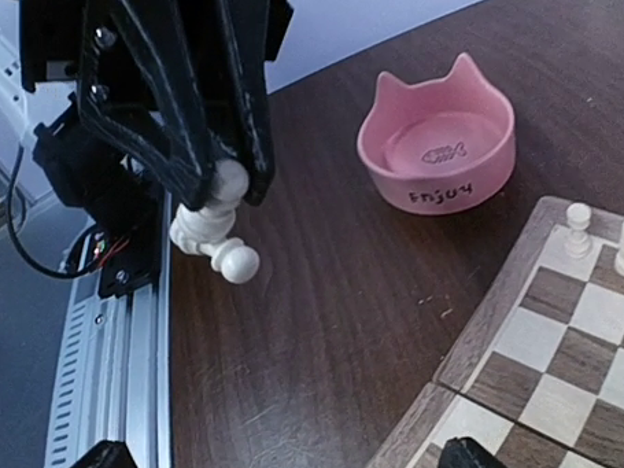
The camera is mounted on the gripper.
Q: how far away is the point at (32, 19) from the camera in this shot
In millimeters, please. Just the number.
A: 118
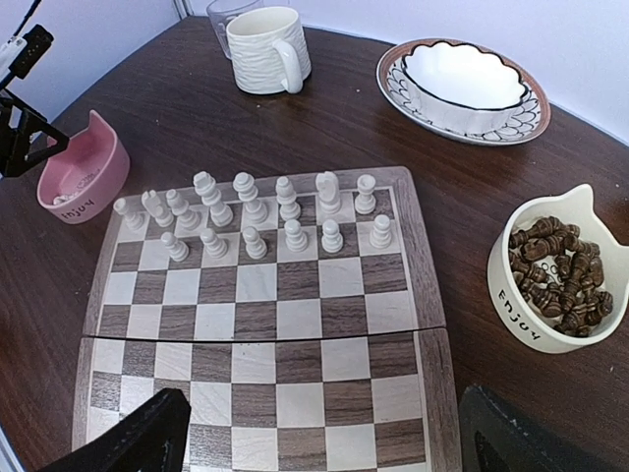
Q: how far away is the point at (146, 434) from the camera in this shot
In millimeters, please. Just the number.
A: 68
